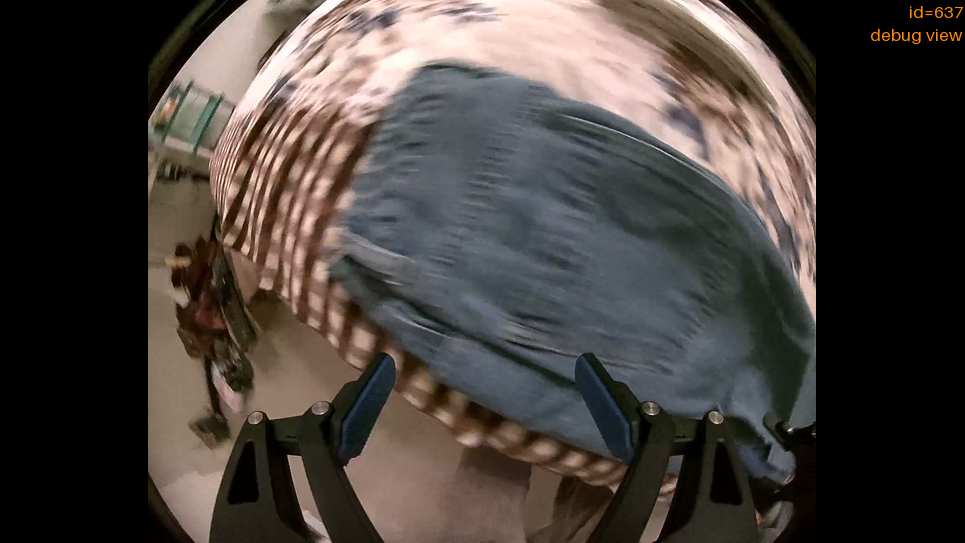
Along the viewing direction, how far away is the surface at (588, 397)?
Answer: roughly 10 centimeters
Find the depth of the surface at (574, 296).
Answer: roughly 14 centimeters
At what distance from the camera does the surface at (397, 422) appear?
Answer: roughly 64 centimeters
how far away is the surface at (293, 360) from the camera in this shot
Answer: roughly 71 centimeters
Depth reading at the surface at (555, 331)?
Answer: roughly 15 centimeters
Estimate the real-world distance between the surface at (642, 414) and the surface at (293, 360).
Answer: roughly 101 centimeters
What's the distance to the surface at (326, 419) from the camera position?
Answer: roughly 6 centimeters
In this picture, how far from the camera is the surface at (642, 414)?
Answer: roughly 7 centimeters
